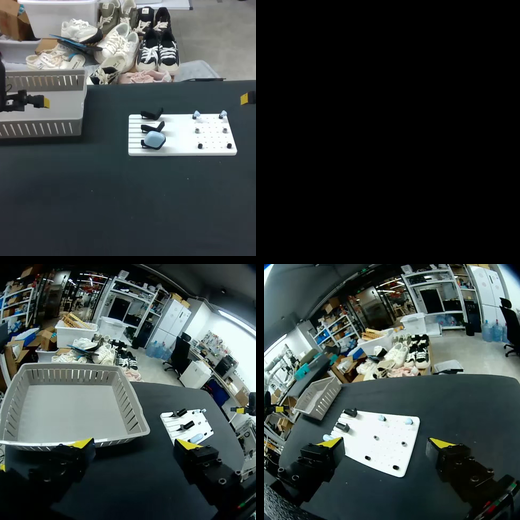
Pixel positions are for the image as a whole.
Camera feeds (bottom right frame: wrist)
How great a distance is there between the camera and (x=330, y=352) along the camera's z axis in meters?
3.553

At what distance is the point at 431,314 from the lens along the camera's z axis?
2152 mm

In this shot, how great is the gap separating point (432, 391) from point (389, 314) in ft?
15.878

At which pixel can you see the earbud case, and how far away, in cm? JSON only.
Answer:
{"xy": [327, 437], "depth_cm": 28.6}

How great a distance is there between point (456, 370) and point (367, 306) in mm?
3690

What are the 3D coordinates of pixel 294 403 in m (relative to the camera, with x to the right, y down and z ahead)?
(-2.615, 0.271, 2.186)

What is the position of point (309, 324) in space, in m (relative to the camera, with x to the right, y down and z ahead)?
(-3.672, -3.186, 3.362)

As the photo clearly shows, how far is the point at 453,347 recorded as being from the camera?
1869mm

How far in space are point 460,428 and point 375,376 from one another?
2.462ft

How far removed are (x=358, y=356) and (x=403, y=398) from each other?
2.040m

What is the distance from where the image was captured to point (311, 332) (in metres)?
3.573

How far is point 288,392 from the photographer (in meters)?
1.584

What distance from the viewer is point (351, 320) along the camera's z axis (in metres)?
2.810

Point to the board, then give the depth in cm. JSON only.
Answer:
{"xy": [389, 451], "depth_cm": 24.7}

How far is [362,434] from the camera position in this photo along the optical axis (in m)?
0.308

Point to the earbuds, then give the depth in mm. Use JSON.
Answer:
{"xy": [382, 417], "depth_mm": 306}

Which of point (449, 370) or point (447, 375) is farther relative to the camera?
point (449, 370)

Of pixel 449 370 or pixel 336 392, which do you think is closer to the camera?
pixel 336 392

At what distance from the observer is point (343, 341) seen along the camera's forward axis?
3.308 m

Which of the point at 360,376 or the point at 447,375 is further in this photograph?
the point at 360,376
